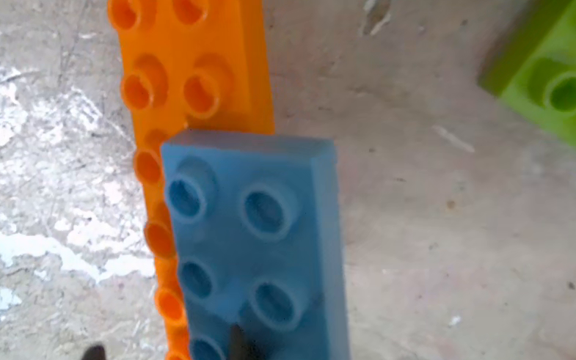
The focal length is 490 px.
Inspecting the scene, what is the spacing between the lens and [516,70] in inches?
4.72

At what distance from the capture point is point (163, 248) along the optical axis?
0.115 metres

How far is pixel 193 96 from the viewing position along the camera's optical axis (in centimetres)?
9.6

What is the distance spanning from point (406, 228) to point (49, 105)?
0.097 m

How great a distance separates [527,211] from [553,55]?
0.139ft

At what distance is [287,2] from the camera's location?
4.44 inches

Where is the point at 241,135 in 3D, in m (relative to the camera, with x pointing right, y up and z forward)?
(-0.009, 0.008, 0.091)

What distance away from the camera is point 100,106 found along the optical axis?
11.6 cm

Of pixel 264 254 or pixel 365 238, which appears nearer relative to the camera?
pixel 264 254

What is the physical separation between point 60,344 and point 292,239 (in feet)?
0.320

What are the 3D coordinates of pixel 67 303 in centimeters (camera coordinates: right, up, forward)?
(-6.4, -3.4, 14.1)

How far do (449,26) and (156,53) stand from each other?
0.068 m

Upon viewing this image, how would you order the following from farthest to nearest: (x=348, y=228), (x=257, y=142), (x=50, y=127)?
(x=348, y=228) → (x=50, y=127) → (x=257, y=142)

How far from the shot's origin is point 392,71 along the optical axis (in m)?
0.124

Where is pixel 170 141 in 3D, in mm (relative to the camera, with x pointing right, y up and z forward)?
(-22, 7, 90)

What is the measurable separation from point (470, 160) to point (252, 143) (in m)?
0.070

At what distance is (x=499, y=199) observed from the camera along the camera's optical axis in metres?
0.144

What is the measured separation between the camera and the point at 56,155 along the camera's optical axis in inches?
4.73

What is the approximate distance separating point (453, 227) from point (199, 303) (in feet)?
0.247

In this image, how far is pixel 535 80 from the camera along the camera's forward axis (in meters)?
0.119

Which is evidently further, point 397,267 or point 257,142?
point 397,267

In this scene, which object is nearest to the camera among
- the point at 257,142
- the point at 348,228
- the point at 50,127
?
the point at 257,142

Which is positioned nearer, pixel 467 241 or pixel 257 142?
pixel 257 142
